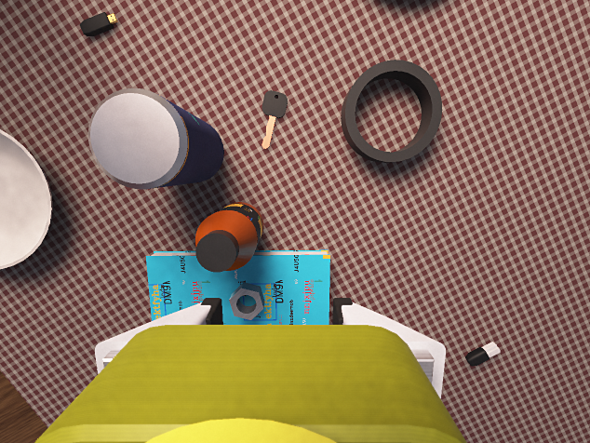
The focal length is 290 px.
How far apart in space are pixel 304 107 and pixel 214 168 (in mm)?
114

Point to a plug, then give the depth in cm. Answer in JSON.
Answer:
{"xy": [98, 24], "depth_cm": 28.3}

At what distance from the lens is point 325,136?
0.314m

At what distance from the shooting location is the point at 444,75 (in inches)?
12.04

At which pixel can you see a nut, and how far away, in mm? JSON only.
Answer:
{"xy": [243, 308], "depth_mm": 316}

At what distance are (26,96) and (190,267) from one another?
24.2 centimetres

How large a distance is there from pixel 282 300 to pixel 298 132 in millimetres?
182

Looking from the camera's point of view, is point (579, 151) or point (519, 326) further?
point (519, 326)

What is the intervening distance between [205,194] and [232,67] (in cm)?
13.4

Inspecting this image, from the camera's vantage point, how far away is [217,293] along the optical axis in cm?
32.1

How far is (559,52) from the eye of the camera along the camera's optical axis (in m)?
0.304

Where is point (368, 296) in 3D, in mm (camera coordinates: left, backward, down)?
(-86, -346, 88)

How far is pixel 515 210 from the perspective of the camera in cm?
33.2

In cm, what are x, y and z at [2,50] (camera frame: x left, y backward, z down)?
(29.4, -29.2, -17.1)

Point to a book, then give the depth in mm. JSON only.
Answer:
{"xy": [274, 271], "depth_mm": 318}

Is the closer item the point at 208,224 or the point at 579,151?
the point at 208,224

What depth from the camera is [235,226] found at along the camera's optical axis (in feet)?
0.779

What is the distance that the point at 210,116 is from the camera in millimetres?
308

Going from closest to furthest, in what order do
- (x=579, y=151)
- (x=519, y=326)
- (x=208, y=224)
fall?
1. (x=208, y=224)
2. (x=579, y=151)
3. (x=519, y=326)

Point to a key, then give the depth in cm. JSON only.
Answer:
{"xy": [273, 112], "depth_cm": 30.5}

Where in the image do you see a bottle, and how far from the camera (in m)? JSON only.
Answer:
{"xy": [229, 237], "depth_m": 0.217}

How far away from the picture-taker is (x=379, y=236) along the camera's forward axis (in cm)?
33.4

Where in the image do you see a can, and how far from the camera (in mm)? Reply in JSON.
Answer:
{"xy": [152, 141], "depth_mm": 193}
